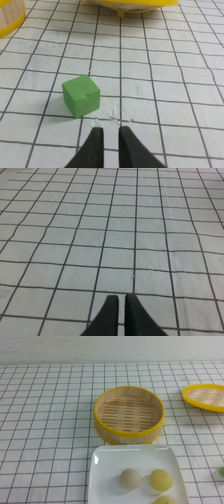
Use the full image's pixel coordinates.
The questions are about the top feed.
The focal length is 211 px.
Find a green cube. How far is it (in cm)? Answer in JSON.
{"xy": [81, 95], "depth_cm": 24.1}
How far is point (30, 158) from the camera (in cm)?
22.2
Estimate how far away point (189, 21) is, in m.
0.46
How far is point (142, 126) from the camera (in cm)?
25.7
